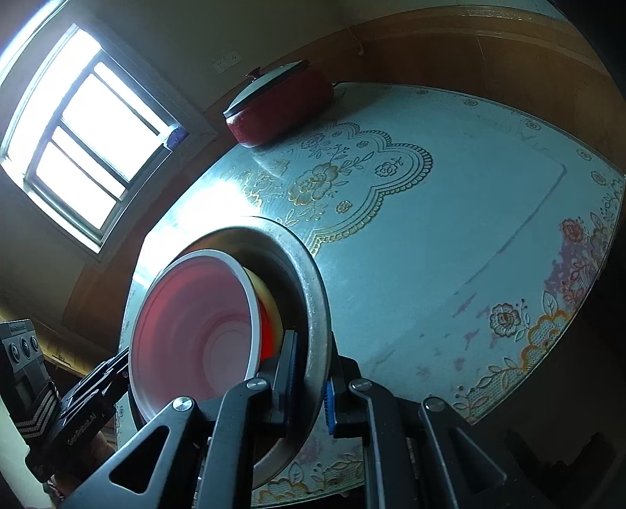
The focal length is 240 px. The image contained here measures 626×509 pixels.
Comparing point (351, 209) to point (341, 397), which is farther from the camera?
point (351, 209)

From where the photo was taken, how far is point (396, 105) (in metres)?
0.352

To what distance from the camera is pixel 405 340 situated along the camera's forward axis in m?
0.166

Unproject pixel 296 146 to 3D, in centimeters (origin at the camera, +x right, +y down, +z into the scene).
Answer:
(-2.5, -26.8, 45.9)

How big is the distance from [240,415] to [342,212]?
251 mm

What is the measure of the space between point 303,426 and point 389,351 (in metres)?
0.110

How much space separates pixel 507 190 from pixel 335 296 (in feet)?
0.684

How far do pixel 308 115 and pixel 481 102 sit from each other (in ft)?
1.316

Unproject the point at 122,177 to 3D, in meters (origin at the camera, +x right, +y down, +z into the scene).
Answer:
(-1.260, -0.647, 1.168)

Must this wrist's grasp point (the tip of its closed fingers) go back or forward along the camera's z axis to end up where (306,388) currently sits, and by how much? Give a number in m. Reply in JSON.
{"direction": "back", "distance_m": 0.044}

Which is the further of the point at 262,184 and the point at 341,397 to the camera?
the point at 262,184

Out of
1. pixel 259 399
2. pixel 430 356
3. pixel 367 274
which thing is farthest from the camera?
pixel 367 274

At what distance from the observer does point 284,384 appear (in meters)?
0.079

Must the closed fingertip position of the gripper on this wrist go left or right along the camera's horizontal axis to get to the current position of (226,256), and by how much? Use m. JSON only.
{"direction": "left", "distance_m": 0.045}

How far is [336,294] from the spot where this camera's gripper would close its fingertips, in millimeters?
98

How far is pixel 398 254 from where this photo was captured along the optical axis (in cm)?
20.7

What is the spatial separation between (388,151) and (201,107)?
4.263 feet

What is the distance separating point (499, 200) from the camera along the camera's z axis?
0.169 m

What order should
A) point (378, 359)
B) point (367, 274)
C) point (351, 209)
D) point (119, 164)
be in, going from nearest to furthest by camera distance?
point (378, 359)
point (367, 274)
point (351, 209)
point (119, 164)

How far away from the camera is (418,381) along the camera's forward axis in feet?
0.474

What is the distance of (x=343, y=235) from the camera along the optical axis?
255mm

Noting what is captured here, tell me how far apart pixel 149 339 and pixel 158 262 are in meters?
0.531

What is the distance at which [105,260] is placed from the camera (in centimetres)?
135.7

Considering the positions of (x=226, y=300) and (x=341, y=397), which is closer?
(x=341, y=397)

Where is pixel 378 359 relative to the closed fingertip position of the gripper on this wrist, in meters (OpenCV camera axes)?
(0.053, 0.029, 0.041)

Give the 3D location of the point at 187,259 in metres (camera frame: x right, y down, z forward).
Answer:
(-0.076, -0.008, 0.137)

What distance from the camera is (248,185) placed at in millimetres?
476
